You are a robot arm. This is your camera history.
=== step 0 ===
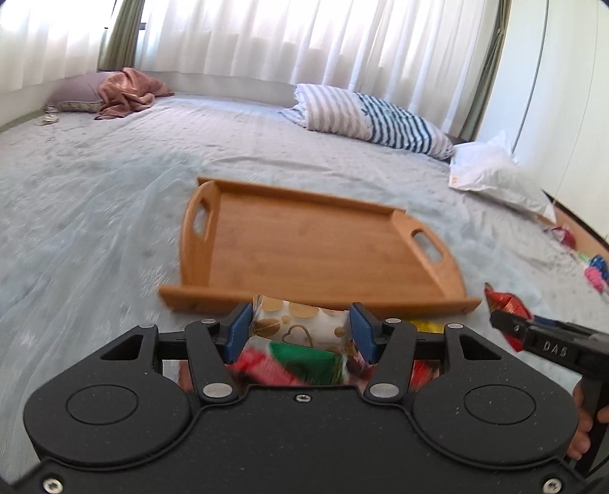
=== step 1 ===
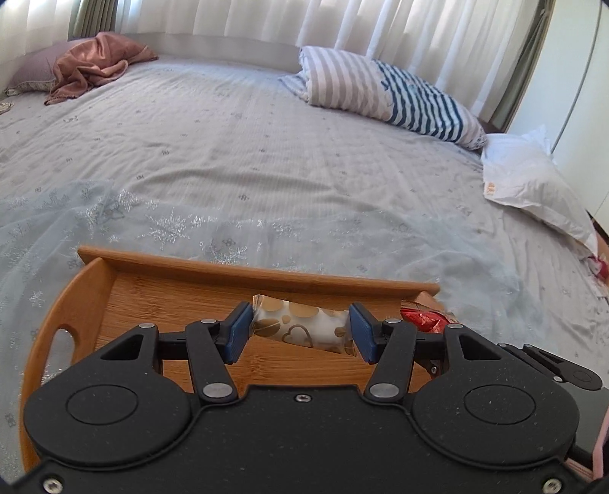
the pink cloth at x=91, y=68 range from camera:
55.5 centimeters
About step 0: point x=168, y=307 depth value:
22.7 centimeters
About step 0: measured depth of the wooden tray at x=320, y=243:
37.0 centimeters
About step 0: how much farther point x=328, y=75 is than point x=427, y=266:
104.9 centimeters
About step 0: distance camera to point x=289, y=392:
6.0 centimeters
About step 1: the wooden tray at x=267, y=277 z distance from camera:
24.1 centimeters
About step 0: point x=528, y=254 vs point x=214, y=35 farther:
Point x=214, y=35
